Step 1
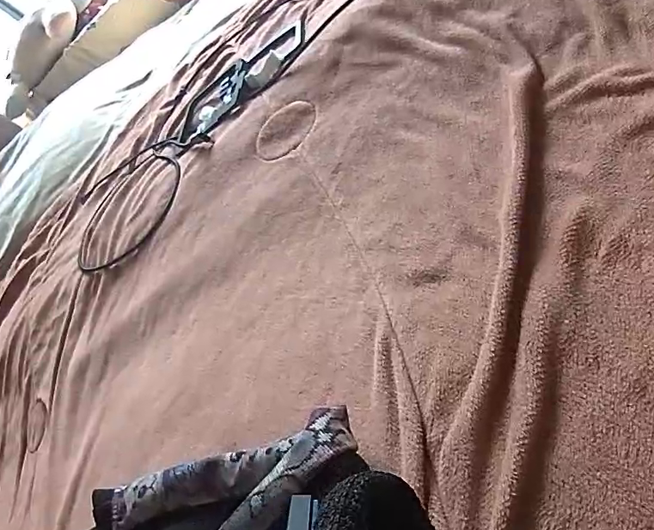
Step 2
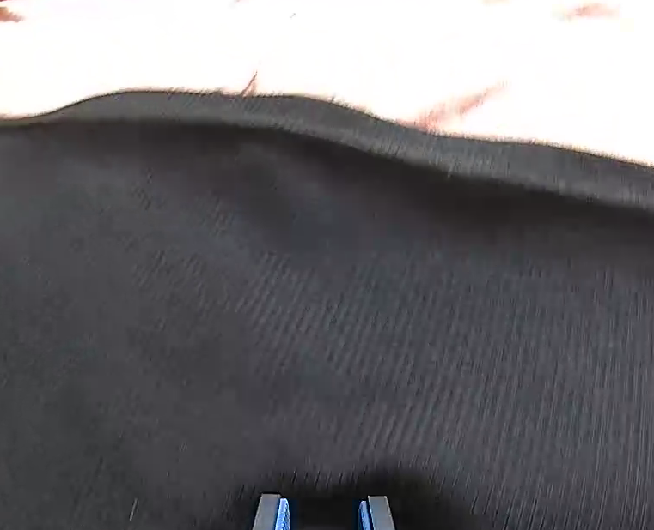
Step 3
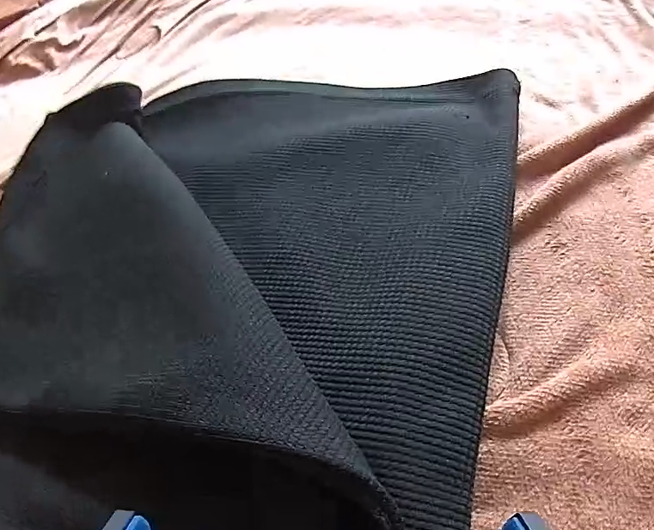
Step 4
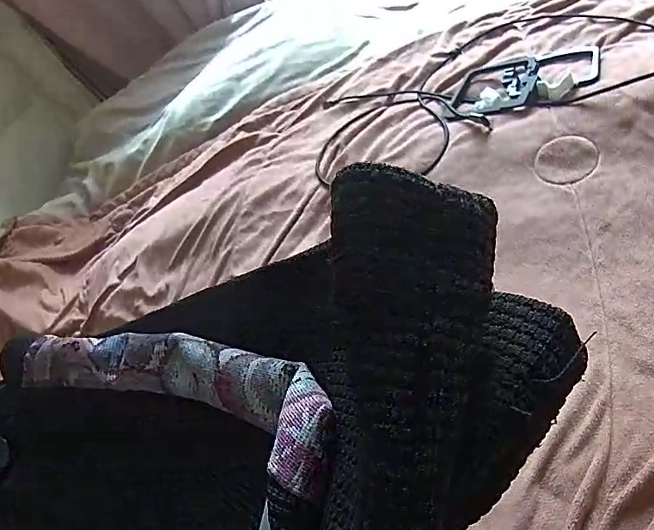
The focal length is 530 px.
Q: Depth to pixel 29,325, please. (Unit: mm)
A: 861 mm
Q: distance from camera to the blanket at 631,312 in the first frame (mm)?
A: 176 mm
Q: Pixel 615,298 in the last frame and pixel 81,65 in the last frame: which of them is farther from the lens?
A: pixel 81,65 in the last frame
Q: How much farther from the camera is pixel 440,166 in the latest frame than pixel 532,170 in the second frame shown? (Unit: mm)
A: 397 mm
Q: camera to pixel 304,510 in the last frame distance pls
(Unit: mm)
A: 95 mm
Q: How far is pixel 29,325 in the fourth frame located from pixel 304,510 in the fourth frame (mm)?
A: 929 mm
